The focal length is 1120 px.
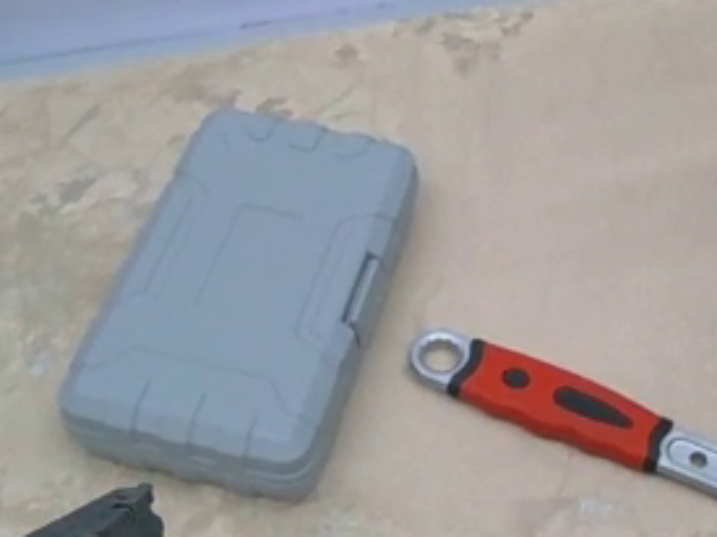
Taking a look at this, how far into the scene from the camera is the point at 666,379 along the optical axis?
0.554 m

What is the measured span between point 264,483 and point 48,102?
0.298 metres

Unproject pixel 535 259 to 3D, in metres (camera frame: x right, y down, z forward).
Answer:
(0.097, -0.005, 0.604)

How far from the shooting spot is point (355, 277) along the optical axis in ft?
1.776

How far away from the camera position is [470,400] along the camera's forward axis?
21.38 inches

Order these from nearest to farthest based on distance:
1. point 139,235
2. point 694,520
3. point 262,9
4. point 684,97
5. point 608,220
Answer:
point 694,520 < point 139,235 < point 608,220 < point 684,97 < point 262,9

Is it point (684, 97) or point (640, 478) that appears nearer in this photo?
point (640, 478)

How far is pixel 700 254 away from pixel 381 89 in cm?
21.6

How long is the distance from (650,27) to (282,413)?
0.381 metres

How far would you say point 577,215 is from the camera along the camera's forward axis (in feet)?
2.042

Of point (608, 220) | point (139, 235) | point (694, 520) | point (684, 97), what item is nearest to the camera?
point (694, 520)

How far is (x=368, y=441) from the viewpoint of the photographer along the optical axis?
0.541 metres

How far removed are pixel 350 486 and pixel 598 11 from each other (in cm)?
37.2

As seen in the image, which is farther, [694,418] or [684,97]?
[684,97]

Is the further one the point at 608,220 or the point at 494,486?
the point at 608,220

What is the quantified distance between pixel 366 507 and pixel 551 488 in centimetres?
8.7

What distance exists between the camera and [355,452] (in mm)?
537

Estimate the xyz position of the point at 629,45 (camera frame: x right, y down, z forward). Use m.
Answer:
(0.174, -0.142, 0.707)

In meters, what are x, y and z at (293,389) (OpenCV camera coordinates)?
(-0.027, 0.054, 0.505)

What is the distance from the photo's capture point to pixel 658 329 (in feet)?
1.881

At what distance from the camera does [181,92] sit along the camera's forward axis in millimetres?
690

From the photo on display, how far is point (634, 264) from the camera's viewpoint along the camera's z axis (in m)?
0.600

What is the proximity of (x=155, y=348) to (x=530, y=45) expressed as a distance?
32.5 centimetres
